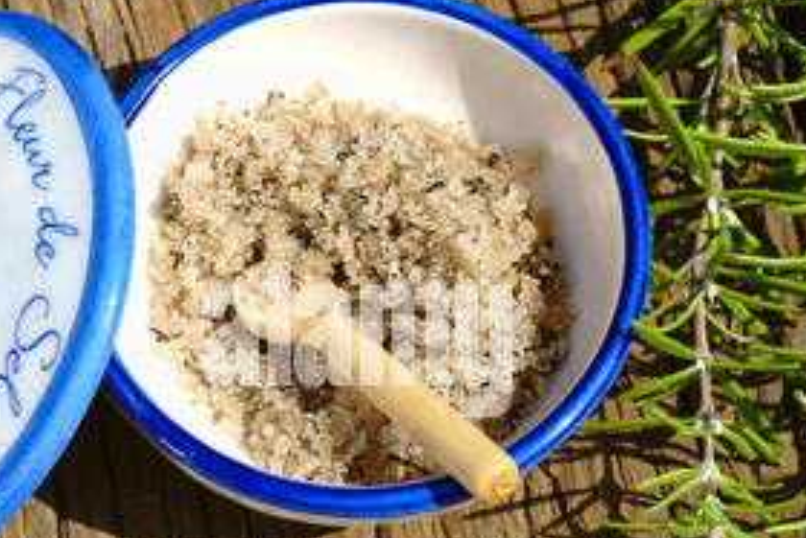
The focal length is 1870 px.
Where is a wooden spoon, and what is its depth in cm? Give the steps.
Location: (372, 375)
Opposite edges: (246, 271), (516, 487)
Size in pixels = sqrt((516 - 246)^2 + (487 - 271)^2) = 346 px
Actual size: about 5.9 cm
Depth = focal length * actual size / size in pixels = 1870 * 5.9 / 346 = 31.9 cm
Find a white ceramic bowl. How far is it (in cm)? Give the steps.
Location: (418, 81)
Opposite edges: (107, 375), (585, 87)
Size in pixels = sqrt((585 - 107)^2 + (375 - 87)^2) = 558 px
Actual size: about 10.2 cm
Depth = focal length * actual size / size in pixels = 1870 * 10.2 / 558 = 34.2 cm
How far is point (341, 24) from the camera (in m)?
0.349
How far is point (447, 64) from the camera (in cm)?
35.3
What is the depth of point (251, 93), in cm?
35.6
